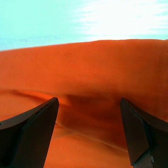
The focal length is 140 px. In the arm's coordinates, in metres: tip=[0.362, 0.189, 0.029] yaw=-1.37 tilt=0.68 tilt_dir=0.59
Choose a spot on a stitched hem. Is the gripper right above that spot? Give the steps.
Stitched hem: pixel (165, 70)
Where the gripper would land: (91, 98)
Offset right in the image: about 0.073 m
Offset up in the image: about 0.036 m
Image right, in the arm's axes = (cos(yaw), sin(yaw)) = (cos(-1.37), sin(-1.37)) = (0.199, -0.980)
Image up, in the arm's axes = (-sin(yaw), cos(yaw)) = (0.980, 0.199)
Move = offset right * image right + offset up * image up = 0.073 * (0.199, -0.980) + 0.036 * (0.980, 0.199) = (0.050, -0.064) m
New position = tip + move = (0.362, 0.189) + (0.050, -0.064) = (0.412, 0.125) m
Distance to move = sqrt(0.050^2 + (-0.064)^2) = 0.081 m
Lined up (within 0.02 m)? 0.081 >= 0.02, so no
